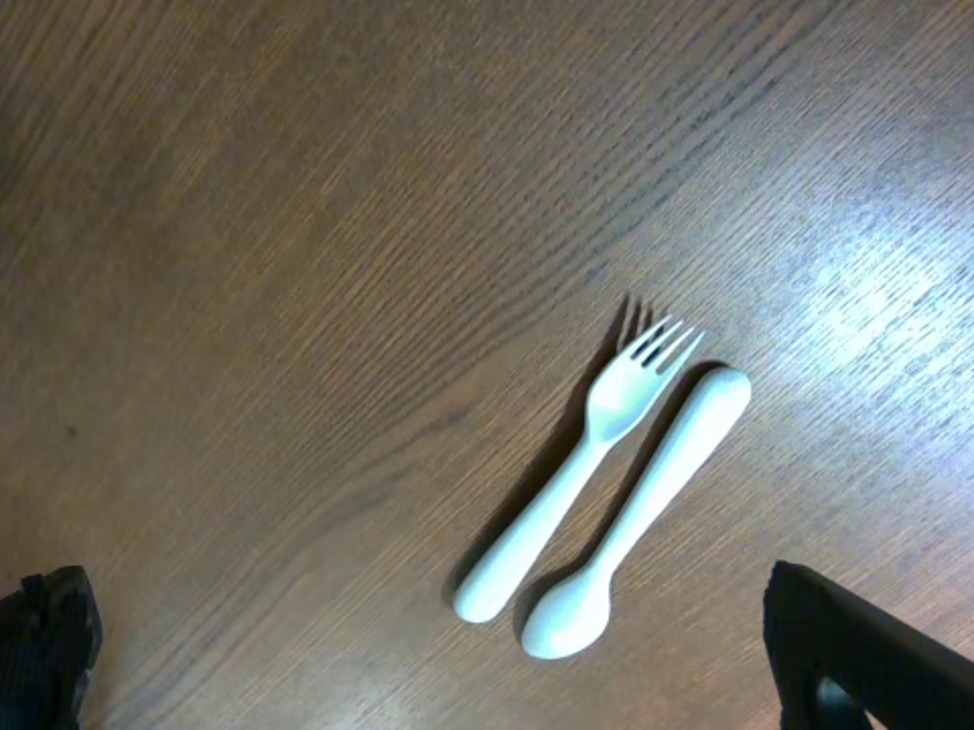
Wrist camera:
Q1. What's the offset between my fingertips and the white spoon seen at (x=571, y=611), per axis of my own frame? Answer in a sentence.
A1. Head 6.8 centimetres right, 14.8 centimetres down and 14.6 centimetres forward.

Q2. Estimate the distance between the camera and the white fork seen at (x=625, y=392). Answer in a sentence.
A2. The depth is 25.4 centimetres.

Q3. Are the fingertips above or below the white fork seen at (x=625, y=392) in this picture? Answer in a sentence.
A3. In the picture, the fingertips are below the white fork seen at (x=625, y=392).

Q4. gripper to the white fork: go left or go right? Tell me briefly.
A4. Should be right.

